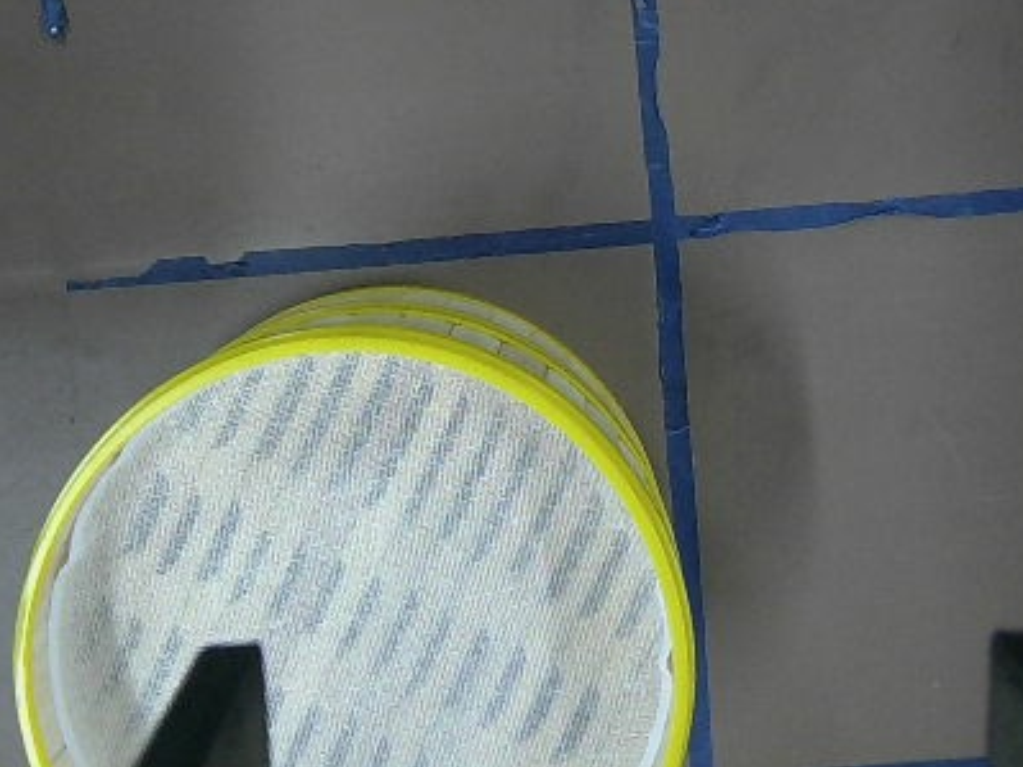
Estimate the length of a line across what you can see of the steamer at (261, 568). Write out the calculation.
True size ≈ 21.3 cm
Edge pixels: (29, 568), (678, 568)
Size in the image = 678 - 29 = 649 px
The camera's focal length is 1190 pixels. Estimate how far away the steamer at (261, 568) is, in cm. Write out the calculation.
Depth = focal length * true size / size in the image = 1190 * 21.3 / 649 = 39.1 cm
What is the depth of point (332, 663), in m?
0.418
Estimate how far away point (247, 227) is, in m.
0.495
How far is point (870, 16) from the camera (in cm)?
48.2
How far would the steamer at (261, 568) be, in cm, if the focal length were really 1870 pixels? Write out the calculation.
Depth = focal length * true size / size in the image = 1870 * 21.3 / 649 = 61.4 cm
